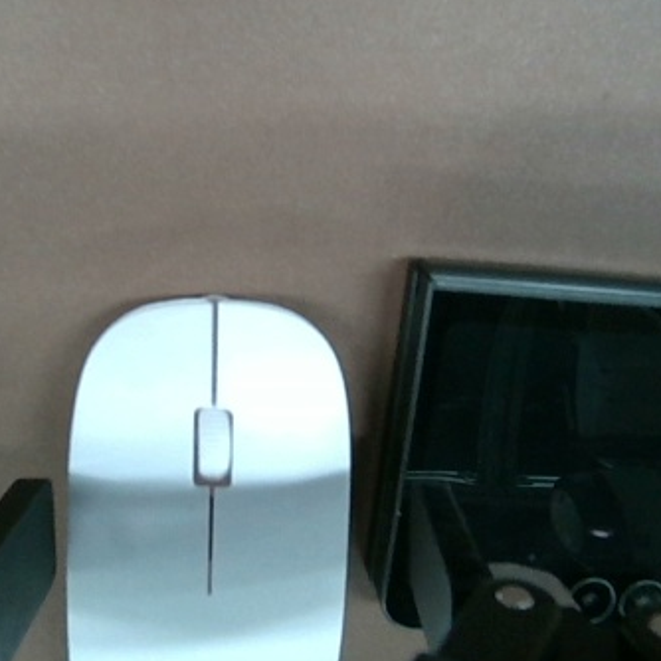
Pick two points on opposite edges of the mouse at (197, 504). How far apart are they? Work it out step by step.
Physical size ~ 5.4 cm
Edge pixels: (68, 504), (347, 504)
Apparent size = 347 - 68 = 279 px
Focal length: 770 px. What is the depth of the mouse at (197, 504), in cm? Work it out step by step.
Distance = focal length * physical size / apparent size = 770 * 5.4 / 279 = 14.9 cm
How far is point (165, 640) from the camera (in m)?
0.153
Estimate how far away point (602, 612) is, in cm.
17.2
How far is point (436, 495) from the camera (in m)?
0.149
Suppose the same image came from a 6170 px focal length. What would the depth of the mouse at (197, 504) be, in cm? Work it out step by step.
Distance = focal length * physical size / apparent size = 6170 * 5.4 / 279 = 119.4 cm
